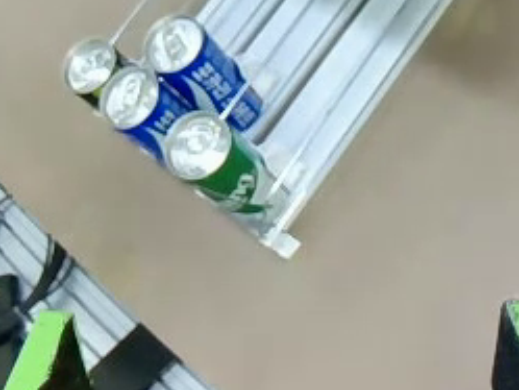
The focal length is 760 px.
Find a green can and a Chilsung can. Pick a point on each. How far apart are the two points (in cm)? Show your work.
Green can: pixel (207, 155), depth ~ 52.6 cm
Chilsung can: pixel (184, 51), depth ~ 57.2 cm
Offset across the image ~ 7.9 cm
Depth offset = 57.2 - 52.6 = 4.6 cm
Distance = sqrt(offset across the image**2 + depth offset**2) = sqrt(7.9**2 + 4.6**2) = 9.1 cm
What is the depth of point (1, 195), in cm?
92.7
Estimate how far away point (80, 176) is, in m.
0.727
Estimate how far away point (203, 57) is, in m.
0.577
